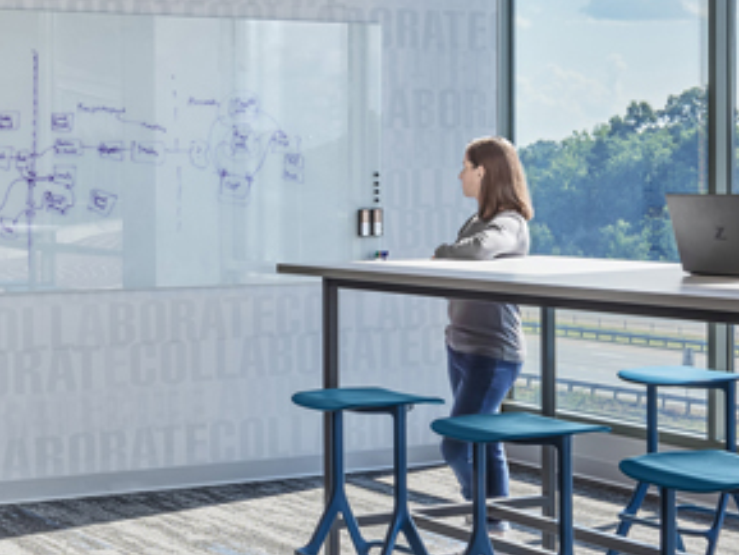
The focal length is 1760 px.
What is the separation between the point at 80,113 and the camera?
22.8 ft

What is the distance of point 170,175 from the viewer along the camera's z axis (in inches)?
283

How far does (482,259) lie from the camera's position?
5380 millimetres

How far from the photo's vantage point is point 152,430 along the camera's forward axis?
7.13 m

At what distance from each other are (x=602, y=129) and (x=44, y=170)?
93.4 inches

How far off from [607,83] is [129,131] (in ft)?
6.67

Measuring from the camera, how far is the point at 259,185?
7.45 meters

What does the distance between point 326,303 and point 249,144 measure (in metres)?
2.46

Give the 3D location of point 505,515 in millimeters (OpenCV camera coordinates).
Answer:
(362, 648, 4822)

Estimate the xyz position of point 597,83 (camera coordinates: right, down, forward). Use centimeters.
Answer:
(94, -81, 763)

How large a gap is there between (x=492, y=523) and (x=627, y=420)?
1935 mm

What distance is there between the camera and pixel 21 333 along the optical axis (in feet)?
22.3

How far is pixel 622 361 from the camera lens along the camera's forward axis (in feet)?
24.3

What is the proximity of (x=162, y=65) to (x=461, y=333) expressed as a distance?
2.11 metres

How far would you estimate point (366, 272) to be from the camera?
193 inches

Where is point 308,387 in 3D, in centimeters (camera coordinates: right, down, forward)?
(-27, 48, 762)

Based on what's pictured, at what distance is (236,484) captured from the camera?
7.33m

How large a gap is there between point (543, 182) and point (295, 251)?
1.19m
